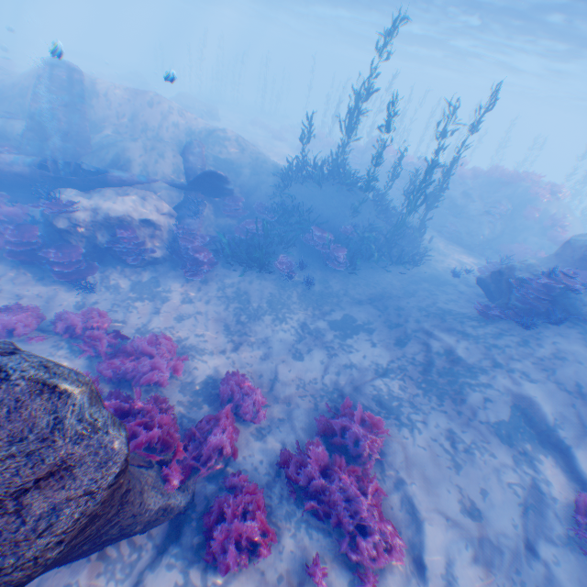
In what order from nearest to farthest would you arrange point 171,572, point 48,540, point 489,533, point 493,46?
point 48,540 < point 171,572 < point 489,533 < point 493,46

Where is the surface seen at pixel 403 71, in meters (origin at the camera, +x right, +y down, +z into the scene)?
(25.65, -51.84, 68.69)

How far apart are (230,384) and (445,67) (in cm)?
6075

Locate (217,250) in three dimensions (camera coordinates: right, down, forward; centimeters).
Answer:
(-324, -182, 1255)

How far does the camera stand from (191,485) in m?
5.38

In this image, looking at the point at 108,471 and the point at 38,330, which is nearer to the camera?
the point at 108,471

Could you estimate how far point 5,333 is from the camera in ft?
25.2

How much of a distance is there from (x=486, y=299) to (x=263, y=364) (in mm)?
9431

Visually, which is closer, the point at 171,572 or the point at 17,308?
the point at 171,572

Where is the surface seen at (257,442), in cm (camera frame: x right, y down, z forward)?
(-83, 342, 673)

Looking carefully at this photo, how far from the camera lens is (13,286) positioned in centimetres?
936

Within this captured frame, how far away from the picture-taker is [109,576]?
3.99 m

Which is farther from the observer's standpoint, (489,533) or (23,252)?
(23,252)

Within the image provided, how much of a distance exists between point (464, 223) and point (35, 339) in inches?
844

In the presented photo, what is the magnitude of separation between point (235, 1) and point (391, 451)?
2422 inches

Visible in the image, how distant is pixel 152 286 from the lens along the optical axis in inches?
444

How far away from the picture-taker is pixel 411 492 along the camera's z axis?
6051 millimetres

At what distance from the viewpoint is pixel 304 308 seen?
11.3 metres

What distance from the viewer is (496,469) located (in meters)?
6.25

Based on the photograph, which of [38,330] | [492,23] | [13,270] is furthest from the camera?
[492,23]

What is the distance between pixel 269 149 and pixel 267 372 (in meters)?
20.1

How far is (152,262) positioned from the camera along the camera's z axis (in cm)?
1182

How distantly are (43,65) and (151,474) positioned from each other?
743 inches
